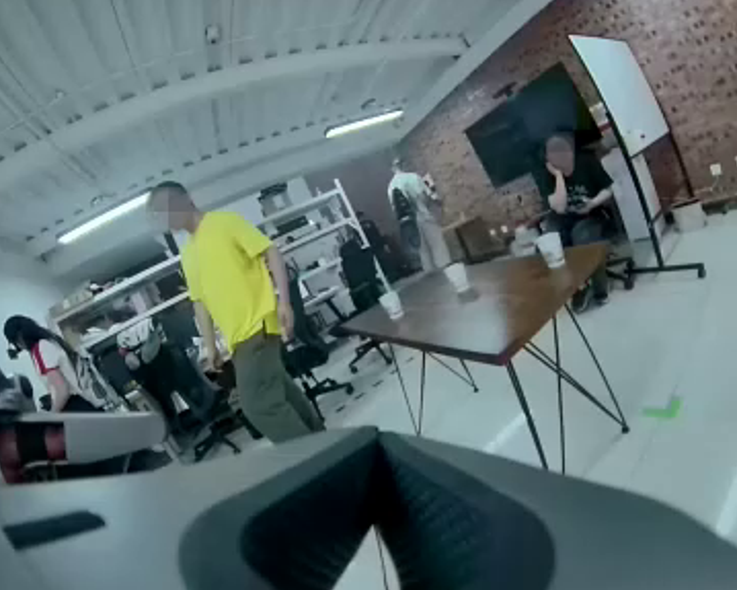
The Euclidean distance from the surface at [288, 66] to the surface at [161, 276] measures 2.86 m.
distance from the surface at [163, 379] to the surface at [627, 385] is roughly 2.90 m
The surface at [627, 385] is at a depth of 1.13 m.
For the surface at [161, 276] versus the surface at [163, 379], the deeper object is the surface at [161, 276].
